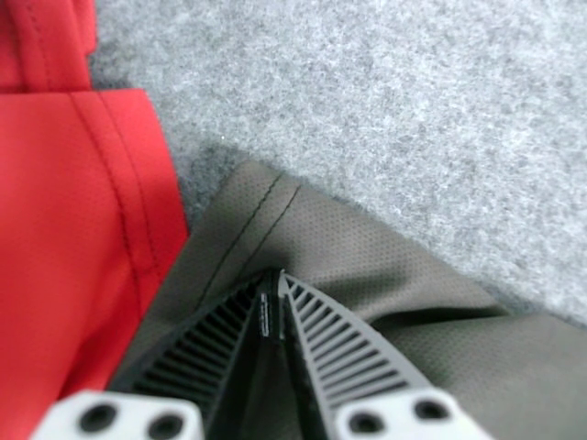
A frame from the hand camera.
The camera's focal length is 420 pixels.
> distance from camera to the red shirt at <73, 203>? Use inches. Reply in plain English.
The red shirt at <73, 203> appears at a camera distance of 4.8 inches.
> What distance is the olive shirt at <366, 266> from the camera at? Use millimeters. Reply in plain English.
The olive shirt at <366, 266> has a depth from the camera of 136 millimeters.
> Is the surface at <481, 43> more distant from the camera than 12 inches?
no
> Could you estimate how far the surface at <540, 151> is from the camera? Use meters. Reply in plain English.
The surface at <540, 151> is at a depth of 0.164 meters.
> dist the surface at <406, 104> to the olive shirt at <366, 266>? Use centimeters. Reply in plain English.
Going straight from the surface at <406, 104> to the olive shirt at <366, 266> covers 6.5 centimeters.
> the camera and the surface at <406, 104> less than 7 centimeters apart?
no
